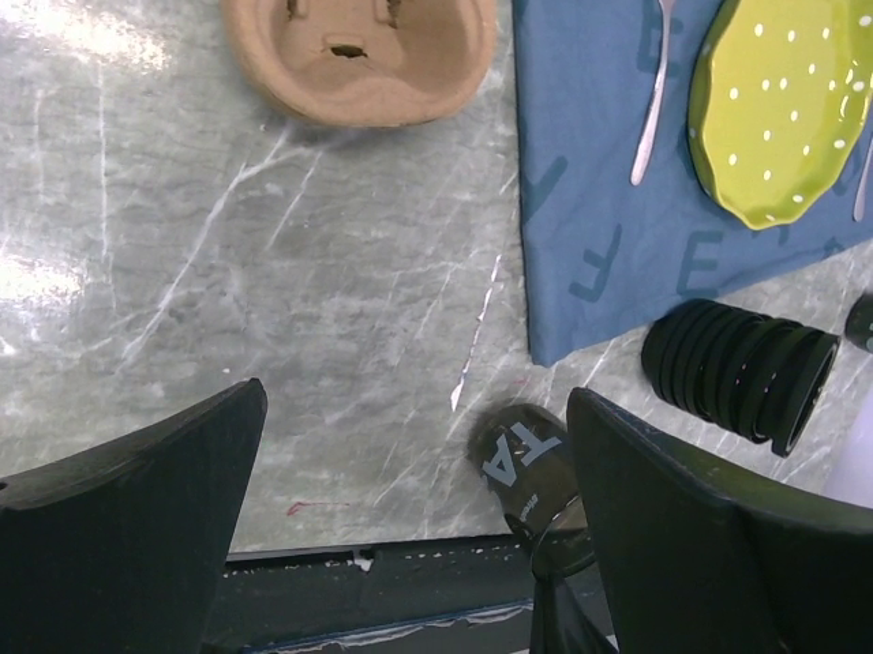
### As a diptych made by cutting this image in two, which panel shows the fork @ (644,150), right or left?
right

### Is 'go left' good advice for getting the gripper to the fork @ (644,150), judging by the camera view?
no

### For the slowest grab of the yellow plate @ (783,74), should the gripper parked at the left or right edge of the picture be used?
left

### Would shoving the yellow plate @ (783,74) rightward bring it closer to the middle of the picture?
no

